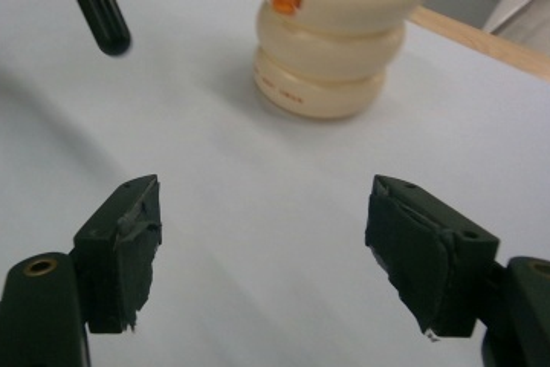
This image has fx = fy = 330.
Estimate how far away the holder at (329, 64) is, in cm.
22.3
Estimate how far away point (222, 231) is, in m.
0.190
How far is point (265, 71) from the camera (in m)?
0.241
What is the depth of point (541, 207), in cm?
20.7
